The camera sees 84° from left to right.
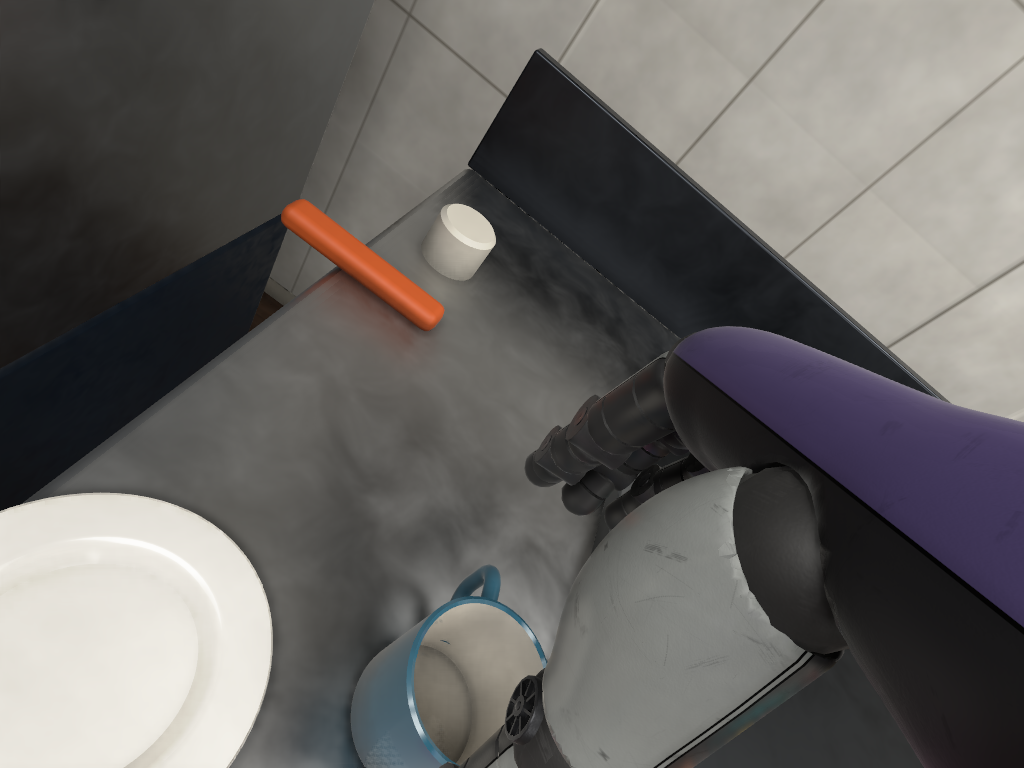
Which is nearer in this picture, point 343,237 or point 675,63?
point 343,237

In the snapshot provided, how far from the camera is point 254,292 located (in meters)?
1.188

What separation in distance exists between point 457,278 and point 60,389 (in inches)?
23.39

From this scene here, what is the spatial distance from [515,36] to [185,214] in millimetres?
709

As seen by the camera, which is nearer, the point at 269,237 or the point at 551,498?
the point at 551,498

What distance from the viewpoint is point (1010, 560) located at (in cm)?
7.7

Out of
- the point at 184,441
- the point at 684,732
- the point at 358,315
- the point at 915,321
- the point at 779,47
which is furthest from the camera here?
the point at 915,321

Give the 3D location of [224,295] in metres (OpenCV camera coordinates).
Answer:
(-0.537, -0.165, 1.064)

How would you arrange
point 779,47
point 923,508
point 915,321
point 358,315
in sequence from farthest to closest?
point 915,321, point 779,47, point 358,315, point 923,508

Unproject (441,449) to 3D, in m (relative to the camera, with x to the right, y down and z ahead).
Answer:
(-0.062, 0.057, 0.499)

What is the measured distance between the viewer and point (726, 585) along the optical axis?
0.116 meters

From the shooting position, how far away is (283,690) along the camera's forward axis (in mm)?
333

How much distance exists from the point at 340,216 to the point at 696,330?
39.59 inches

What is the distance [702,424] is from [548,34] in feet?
3.721

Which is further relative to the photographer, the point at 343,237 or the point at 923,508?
the point at 343,237

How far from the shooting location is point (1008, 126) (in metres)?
0.942

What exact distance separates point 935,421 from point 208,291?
1088 millimetres

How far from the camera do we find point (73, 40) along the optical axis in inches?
18.12

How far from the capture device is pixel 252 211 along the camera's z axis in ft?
3.068

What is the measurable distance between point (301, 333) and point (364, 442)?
11.3cm

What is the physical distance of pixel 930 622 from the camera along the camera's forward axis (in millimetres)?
82

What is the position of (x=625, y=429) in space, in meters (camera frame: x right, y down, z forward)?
(0.049, 0.020, 0.248)

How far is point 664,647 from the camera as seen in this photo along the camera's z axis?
121 millimetres
